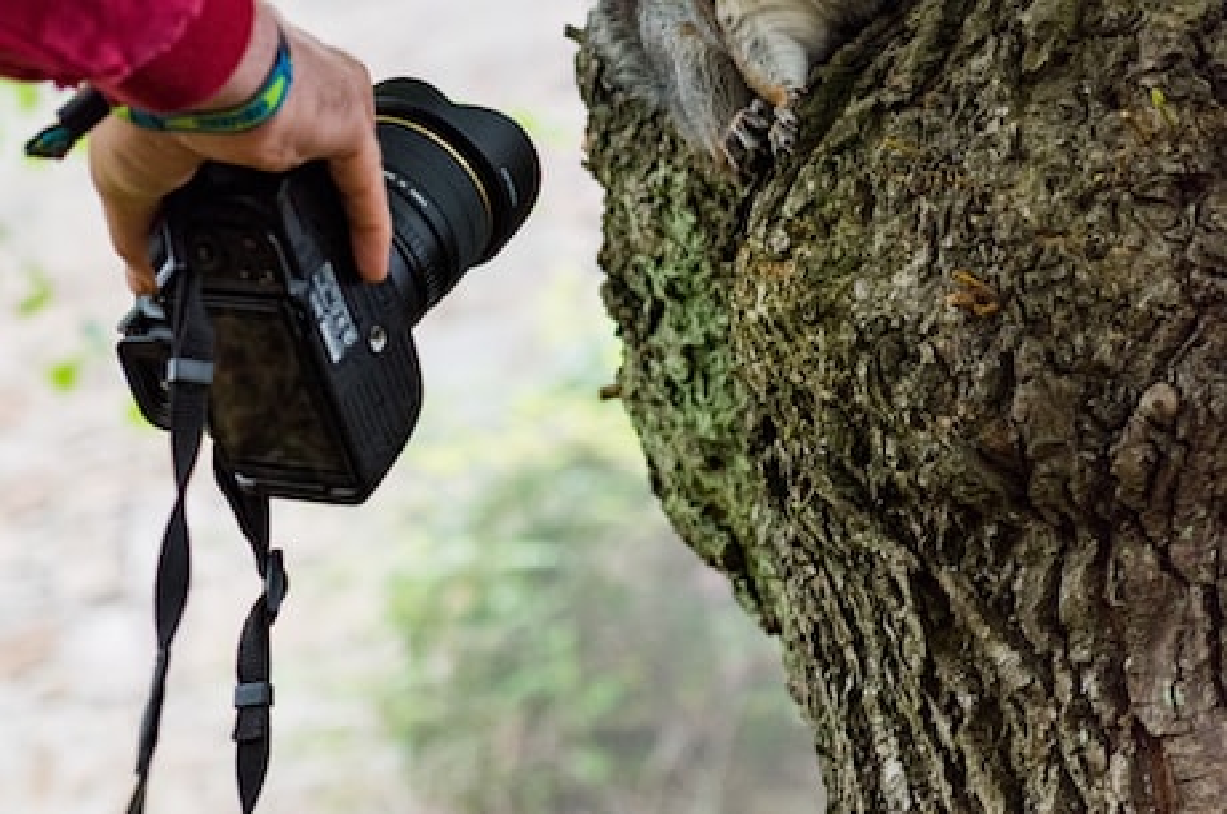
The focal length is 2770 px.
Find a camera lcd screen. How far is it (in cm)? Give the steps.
Position in the image: (268, 398)
Opposite edges: (225, 308), (324, 481)
Size in the image = √((324 − 225)² + (481 − 308)²) = 199 px
True size ≈ 7.8 cm
Distance = focal length × true size / size in the image = 2770 × 7.8 / 199 = 108.6 cm
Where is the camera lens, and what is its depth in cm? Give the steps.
Position in the image: (449, 188)
Opposite edges: (420, 318), (446, 100)
Size in the image = √((446 − 420)² + (318 − 100)²) = 220 px
True size ≈ 10.0 cm
Distance = focal length × true size / size in the image = 2770 × 10.0 / 220 = 125.9 cm
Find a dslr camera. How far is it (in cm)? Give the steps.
Position in the image: (316, 305)
Opposite edges: (209, 428), (486, 113)
Size in the image = √((486 − 209)² + (428 − 113)²) = 419 px
True size ≈ 16.6 cm
Distance = focal length × true size / size in the image = 2770 × 16.6 / 419 = 109.7 cm
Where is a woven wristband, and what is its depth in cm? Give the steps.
Position in the image: (225, 116)
Opposite edges: (118, 116), (292, 84)
Size in the image = √((292 − 118)² + (116 − 84)²) = 177 px
True size ≈ 6.5 cm
Distance = focal length × true size / size in the image = 2770 × 6.5 / 177 = 101.7 cm
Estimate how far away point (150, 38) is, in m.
0.998
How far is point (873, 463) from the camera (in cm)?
118.2
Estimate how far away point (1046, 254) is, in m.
1.125
